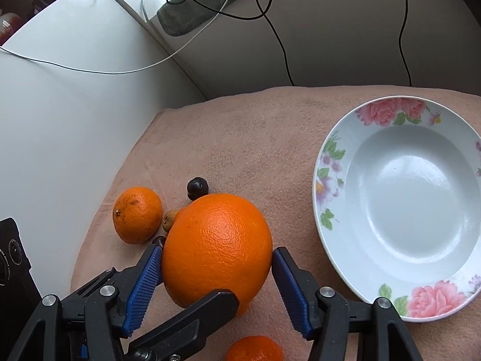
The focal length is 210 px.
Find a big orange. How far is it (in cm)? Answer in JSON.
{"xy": [220, 241], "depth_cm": 9.8}
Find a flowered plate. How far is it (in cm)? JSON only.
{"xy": [366, 202], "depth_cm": 13.4}
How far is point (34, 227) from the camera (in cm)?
26.8
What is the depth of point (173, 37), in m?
0.382
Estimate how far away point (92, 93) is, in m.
0.323
